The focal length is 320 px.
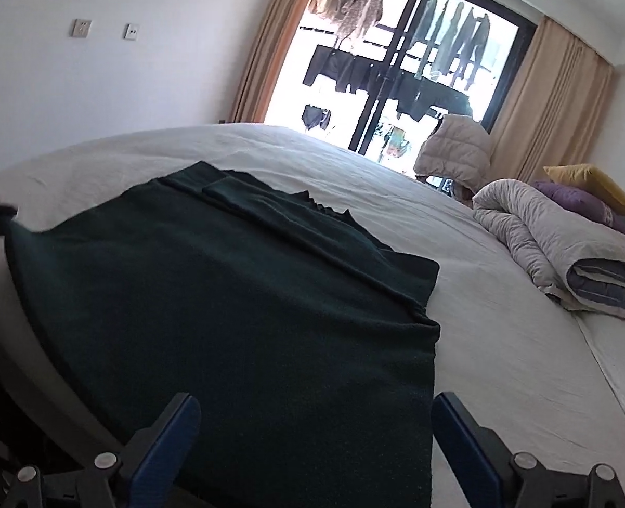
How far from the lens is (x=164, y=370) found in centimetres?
20.3

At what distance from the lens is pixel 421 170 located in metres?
2.33

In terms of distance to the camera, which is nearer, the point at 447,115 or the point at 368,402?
the point at 368,402

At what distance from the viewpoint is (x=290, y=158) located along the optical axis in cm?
98.9

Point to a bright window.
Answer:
(397, 75)

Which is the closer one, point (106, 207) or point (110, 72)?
point (106, 207)

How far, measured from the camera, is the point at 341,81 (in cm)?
281.5

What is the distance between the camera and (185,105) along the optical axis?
2107 millimetres

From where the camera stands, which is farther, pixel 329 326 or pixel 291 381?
pixel 329 326

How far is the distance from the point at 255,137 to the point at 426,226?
70.9cm

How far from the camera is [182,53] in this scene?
171.8 cm

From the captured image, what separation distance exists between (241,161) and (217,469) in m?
0.73

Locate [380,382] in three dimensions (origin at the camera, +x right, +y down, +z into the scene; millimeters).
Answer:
(62, 114, 267)

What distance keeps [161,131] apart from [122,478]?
38.31 inches

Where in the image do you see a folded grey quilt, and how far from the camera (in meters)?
[584, 257], 0.709 meters

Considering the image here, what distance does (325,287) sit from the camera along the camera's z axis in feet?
1.24

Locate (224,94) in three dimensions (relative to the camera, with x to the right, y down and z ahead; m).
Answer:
(-0.762, -1.443, 2.527)

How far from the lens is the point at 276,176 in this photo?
0.75 metres

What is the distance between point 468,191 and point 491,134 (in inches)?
23.08
